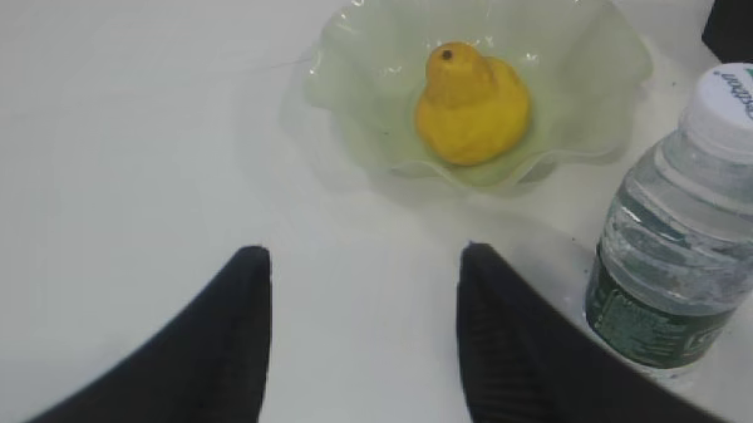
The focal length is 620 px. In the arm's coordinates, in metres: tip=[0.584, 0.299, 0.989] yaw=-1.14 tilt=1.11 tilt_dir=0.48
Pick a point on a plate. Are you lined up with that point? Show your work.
Plate: at (364, 53)
Spot straight below the gripper: below the image
Gap right in the image ≈ -0.016 m
Gap up in the image ≈ 0.299 m
Image right, in the arm's axes = (cos(yaw), sin(yaw)) = (cos(-1.14), sin(-1.14)) = (0.418, -0.909)
Image up, in the arm's axes = (-sin(yaw), cos(yaw)) = (0.909, 0.418)
Move = gap right × image right + gap up × image up = -0.016 × (0.418, -0.909) + 0.299 × (0.909, 0.418) = (0.265, 0.140) m
New position = tip + move = (0.584, 0.299) + (0.265, 0.140) = (0.849, 0.439) m
Length of the move = √(0.265² + 0.140²) = 0.300 m
Lined up (within 0.02 m)? 0.300 ≥ 0.02, so no
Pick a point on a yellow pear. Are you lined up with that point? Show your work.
Yellow pear: at (471, 103)
Spot straight below the gripper: below the image
Gap right in the image ≈ 0.052 m
Gap up in the image ≈ 0.206 m
Image right, in the arm's axes = (cos(yaw), sin(yaw)) = (cos(-1.14), sin(-1.14)) = (0.418, -0.909)
Image up, in the arm's axes = (-sin(yaw), cos(yaw)) = (0.909, 0.418)
Move = gap right × image right + gap up × image up = 0.052 × (0.418, -0.909) + 0.206 × (0.909, 0.418) = (0.209, 0.039) m
New position = tip + move = (0.584, 0.299) + (0.209, 0.039) = (0.793, 0.338) m
Length of the move = √(0.209² + 0.039²) = 0.213 m
Lined up (within 0.02 m)? 0.213 ≥ 0.02, so no
